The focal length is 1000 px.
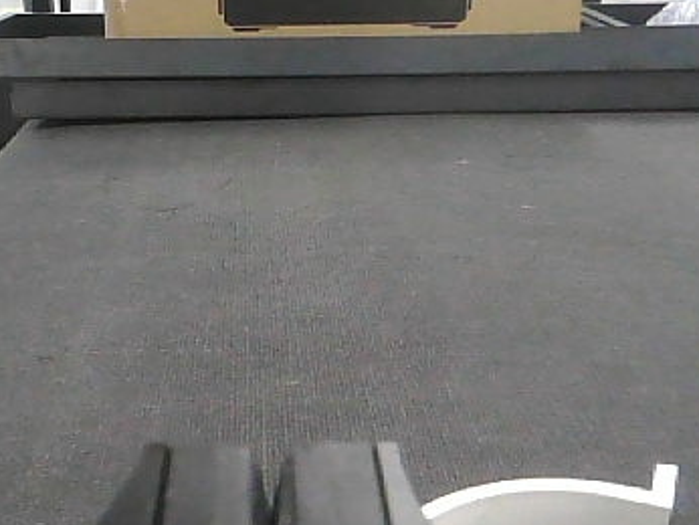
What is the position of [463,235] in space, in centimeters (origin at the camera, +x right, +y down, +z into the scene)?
(7.4, -1.8, 66.8)

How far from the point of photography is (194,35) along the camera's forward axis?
94.2cm

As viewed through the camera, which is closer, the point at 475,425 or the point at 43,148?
the point at 475,425

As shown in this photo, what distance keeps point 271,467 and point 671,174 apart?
1.652ft

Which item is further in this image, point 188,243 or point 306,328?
point 188,243

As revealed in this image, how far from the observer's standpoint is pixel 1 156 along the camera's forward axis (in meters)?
0.84

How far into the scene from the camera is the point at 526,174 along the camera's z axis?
2.623 ft

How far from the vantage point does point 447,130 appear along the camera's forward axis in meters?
0.93

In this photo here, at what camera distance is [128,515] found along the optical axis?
95mm

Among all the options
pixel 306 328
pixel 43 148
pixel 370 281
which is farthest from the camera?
pixel 43 148

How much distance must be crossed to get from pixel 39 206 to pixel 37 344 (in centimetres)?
22.8

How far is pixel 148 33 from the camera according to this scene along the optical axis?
3.076 feet

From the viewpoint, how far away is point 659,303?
575 millimetres

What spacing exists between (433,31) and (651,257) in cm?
40.7

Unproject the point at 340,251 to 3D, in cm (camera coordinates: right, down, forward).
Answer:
(-0.6, -0.7, 64.0)

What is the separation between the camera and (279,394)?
46.6cm

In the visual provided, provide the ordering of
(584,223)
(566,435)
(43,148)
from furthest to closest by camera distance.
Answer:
(43,148) > (584,223) > (566,435)

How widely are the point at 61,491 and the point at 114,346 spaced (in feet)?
0.42

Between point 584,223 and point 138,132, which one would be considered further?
point 138,132

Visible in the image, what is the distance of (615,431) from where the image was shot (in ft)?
1.47

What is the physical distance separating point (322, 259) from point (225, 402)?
0.600 feet

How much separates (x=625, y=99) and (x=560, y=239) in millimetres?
370

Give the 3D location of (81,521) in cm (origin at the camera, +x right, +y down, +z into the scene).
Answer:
(-10.1, 9.8, 37.6)
